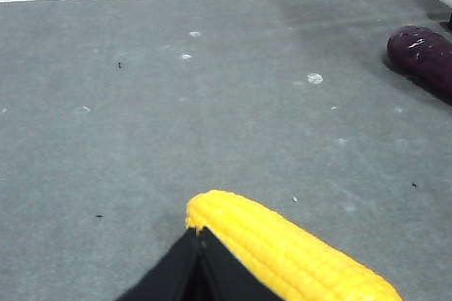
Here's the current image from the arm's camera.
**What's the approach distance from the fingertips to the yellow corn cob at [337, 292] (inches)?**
~2.0 in

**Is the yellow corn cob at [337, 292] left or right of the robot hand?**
Right

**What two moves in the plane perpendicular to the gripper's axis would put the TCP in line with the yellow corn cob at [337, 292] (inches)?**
Right by 2.3 in / down by 2.0 in

